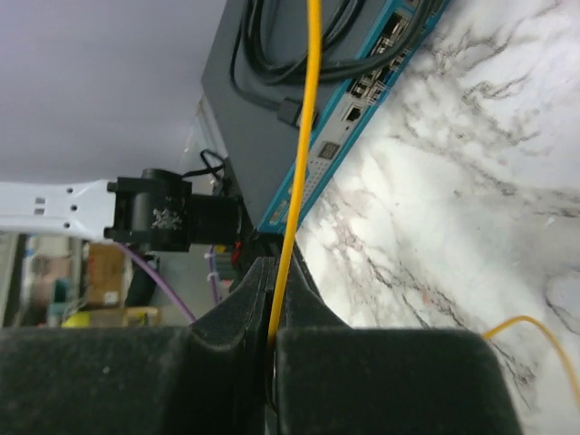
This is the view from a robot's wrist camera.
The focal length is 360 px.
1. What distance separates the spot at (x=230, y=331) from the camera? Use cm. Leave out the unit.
7.4
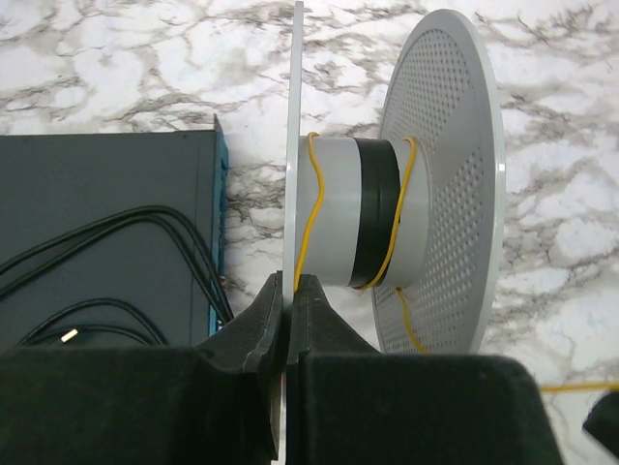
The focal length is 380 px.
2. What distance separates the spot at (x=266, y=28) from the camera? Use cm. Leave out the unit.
45.6
